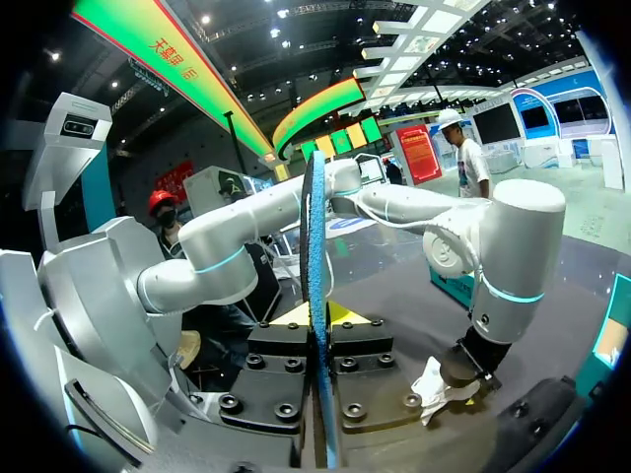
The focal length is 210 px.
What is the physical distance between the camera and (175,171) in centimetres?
589.1

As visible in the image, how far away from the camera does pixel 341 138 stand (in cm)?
771.1

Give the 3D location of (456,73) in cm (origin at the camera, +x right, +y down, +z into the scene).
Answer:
(594.0, -665.1, 569.5)

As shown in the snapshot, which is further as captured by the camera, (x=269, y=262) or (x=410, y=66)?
(x=410, y=66)

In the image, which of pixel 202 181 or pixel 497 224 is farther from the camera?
pixel 202 181

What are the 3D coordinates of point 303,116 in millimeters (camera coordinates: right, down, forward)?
(-621, -4107, 7025)

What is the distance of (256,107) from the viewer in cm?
678.3

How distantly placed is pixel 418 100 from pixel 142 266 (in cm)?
1087.0

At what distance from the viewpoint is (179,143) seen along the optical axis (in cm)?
587.8

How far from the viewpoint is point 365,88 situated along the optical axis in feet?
22.673

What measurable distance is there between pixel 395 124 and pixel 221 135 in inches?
286.89

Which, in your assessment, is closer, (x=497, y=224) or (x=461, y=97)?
(x=497, y=224)

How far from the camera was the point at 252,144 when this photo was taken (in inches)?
280.33

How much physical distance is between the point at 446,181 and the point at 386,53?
495.9 centimetres

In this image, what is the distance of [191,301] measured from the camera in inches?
14.32

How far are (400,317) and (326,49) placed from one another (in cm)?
723.9

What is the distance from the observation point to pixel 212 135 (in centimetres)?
641.4
